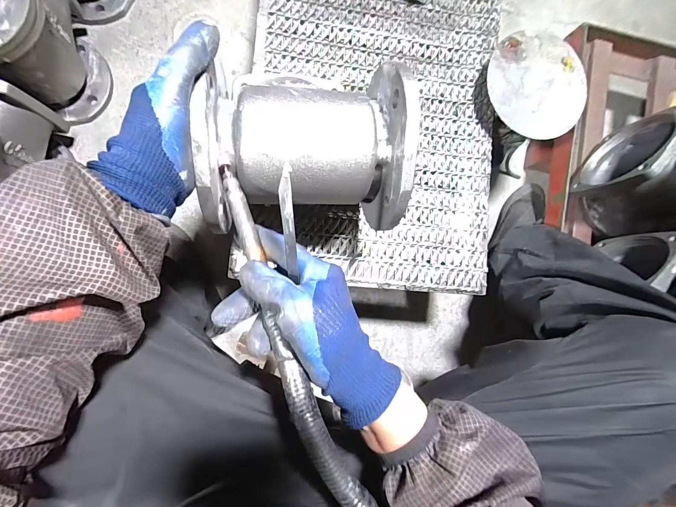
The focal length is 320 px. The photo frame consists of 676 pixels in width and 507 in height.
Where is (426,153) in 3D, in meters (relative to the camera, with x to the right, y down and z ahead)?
(0.140, -0.159, 0.510)

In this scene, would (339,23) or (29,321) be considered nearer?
(29,321)

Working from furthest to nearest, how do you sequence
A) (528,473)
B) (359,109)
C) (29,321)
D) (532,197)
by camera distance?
(532,197) > (359,109) > (528,473) > (29,321)

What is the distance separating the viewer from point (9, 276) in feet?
0.61

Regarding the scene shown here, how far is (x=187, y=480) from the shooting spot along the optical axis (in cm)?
26.9

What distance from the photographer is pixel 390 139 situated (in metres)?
0.32

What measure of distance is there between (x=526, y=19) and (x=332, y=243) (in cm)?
74.3

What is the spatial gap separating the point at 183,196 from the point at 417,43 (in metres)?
0.46

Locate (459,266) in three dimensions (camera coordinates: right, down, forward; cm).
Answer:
(19.0, 2.0, 50.4)

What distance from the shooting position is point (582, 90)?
50.3 centimetres

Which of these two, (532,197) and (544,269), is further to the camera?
(532,197)

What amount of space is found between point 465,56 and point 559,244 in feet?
1.13

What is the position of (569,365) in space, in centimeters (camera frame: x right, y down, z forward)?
(24.1, 11.7, 33.5)

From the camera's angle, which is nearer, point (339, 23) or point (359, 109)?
point (359, 109)

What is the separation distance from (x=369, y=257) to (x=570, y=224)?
1.450 feet

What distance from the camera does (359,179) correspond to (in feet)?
1.07

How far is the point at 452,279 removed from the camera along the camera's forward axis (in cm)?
50.2

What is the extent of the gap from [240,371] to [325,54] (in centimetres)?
46.7

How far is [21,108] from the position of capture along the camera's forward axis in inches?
19.35

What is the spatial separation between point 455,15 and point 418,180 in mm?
281

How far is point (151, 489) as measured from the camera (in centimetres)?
25.9

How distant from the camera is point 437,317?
715 millimetres

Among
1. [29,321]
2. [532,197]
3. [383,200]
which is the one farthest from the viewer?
[532,197]
